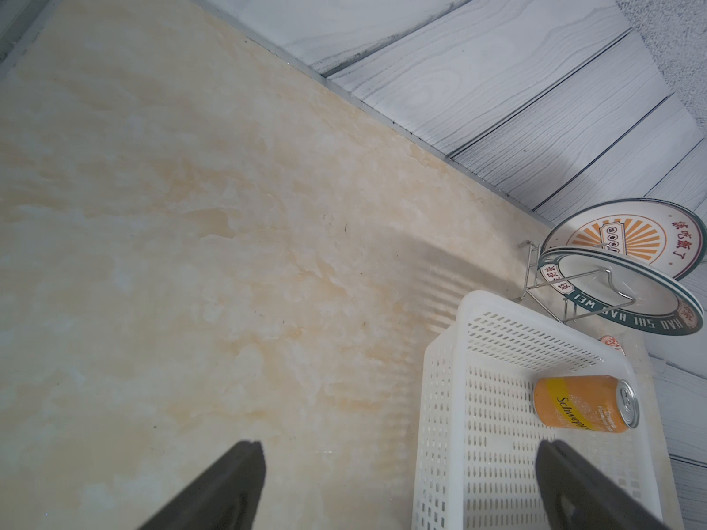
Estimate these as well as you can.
Input: Tell me the distance from the viewpoint to the point at 248,207.
Output: 313 mm.
Input: Which sits closer to the camera, the point at 256,356 or the point at 496,45, in this frame?
Output: The point at 256,356.
Input: distance from camera to the point at 81,294?
Output: 241 mm.
